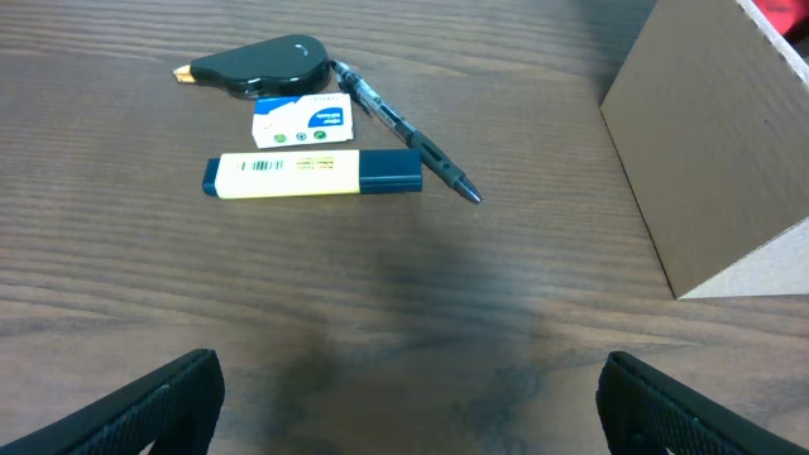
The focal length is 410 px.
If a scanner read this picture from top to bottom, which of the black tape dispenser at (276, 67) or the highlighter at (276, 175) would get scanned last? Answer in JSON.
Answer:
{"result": "the highlighter"}
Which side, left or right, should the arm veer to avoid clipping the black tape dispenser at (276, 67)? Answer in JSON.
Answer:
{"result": "right"}
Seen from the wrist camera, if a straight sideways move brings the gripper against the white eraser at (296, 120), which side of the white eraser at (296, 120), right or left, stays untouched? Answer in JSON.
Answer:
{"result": "left"}
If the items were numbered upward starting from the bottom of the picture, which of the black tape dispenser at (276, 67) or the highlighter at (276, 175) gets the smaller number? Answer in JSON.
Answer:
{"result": "the highlighter"}
